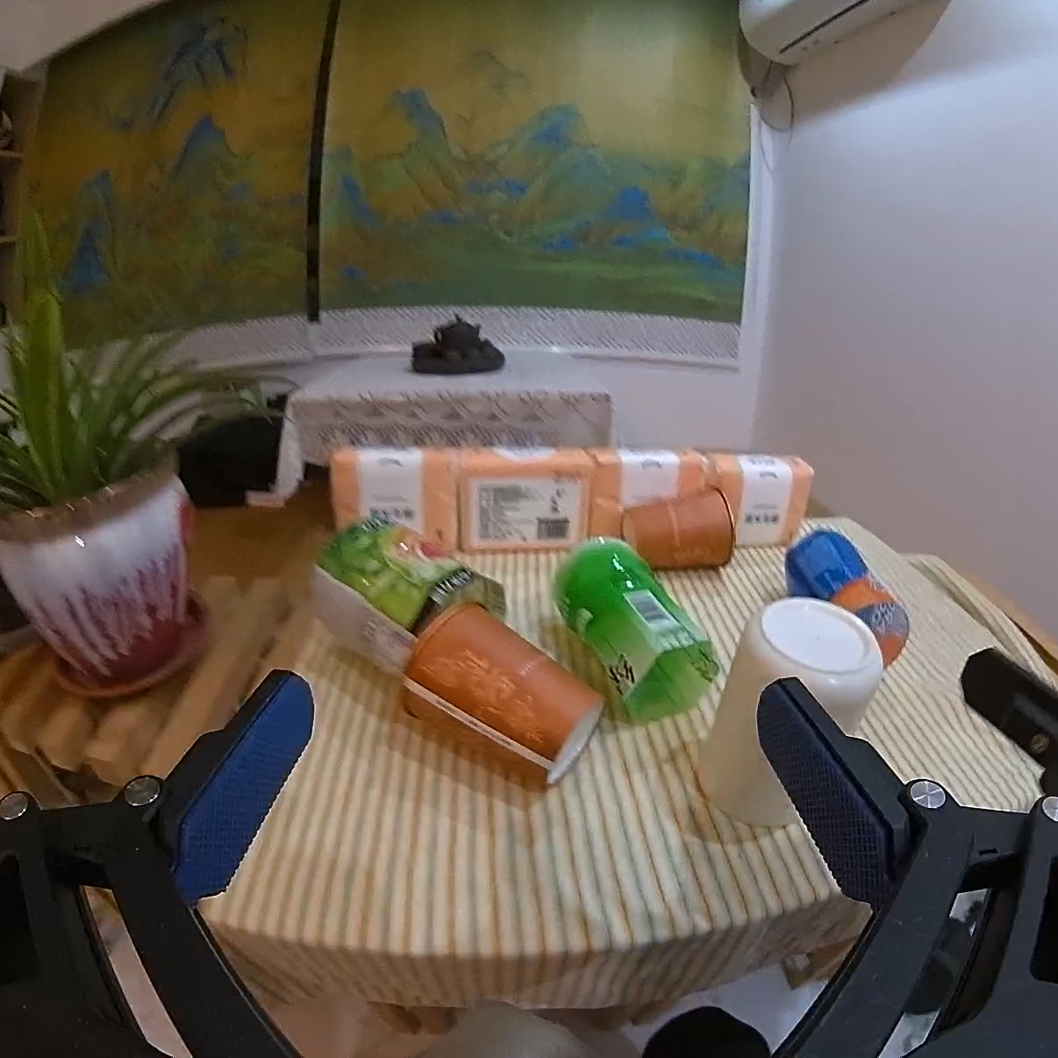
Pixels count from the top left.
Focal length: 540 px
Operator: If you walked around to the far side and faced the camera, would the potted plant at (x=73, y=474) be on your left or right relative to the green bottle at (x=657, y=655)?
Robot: Right.
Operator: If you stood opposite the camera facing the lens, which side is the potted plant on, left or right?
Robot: Right.
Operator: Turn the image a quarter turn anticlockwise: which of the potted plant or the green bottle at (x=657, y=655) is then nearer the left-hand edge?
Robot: The potted plant.
